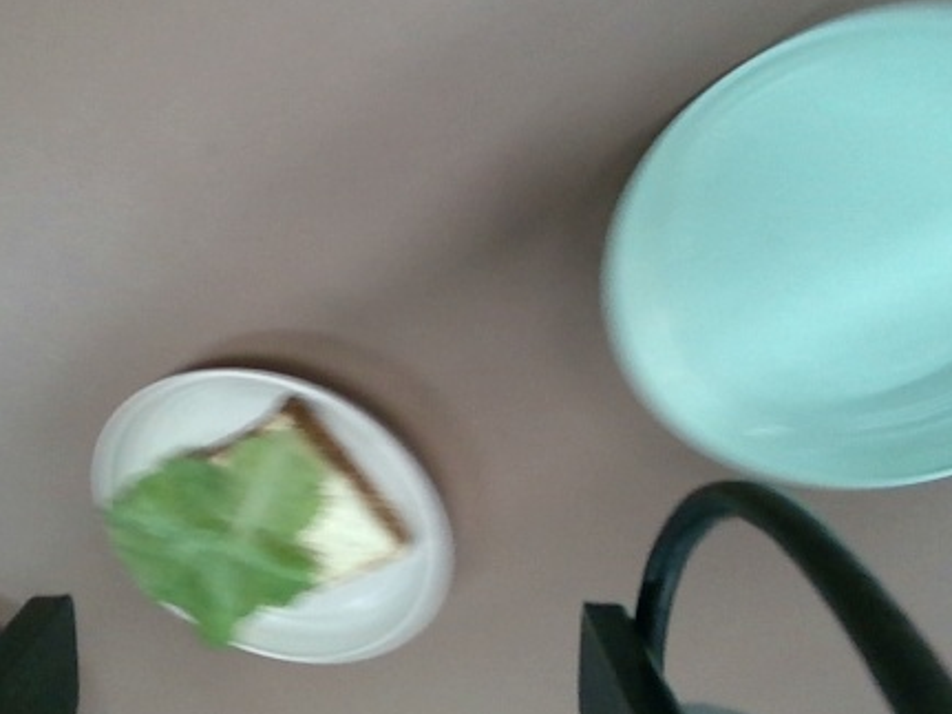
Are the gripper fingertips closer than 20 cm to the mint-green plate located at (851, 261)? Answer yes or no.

No.

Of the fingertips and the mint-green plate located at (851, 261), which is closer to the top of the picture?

The mint-green plate located at (851, 261).

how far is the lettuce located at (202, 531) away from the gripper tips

12.6 in.

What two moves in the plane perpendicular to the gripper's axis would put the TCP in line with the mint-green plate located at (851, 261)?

7.9 in to the right, then 2.2 in up.

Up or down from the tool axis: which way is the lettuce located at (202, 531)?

Down.

